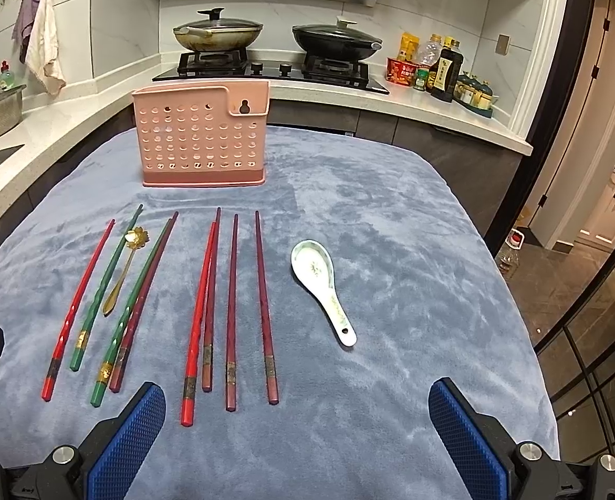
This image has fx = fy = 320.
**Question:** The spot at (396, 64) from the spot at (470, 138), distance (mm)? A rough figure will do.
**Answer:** 474 mm

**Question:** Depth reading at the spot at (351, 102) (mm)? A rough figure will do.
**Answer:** 870 mm

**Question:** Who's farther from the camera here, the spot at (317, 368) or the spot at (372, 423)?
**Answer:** The spot at (317, 368)

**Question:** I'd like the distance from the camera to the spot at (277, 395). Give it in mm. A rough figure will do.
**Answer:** 222 mm

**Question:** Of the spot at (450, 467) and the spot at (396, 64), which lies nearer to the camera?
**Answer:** The spot at (450, 467)

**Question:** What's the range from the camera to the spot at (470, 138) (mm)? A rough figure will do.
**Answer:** 940 mm

